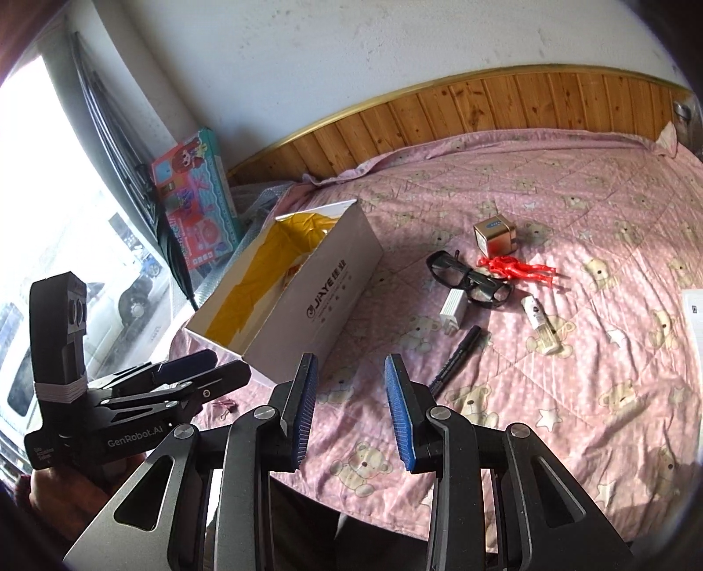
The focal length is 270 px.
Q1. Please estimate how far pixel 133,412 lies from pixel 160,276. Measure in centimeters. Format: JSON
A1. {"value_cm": 514.0}

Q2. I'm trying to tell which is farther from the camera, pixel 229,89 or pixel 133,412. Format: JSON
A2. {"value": "pixel 229,89"}

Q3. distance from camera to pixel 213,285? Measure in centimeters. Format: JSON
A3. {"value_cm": 82.9}

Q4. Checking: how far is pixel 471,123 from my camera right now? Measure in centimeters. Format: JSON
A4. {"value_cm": 57.4}

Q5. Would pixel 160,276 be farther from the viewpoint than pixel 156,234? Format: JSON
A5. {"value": true}

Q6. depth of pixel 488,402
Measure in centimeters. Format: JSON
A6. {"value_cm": 23.8}

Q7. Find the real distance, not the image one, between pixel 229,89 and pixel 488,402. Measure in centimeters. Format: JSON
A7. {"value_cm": 113.3}

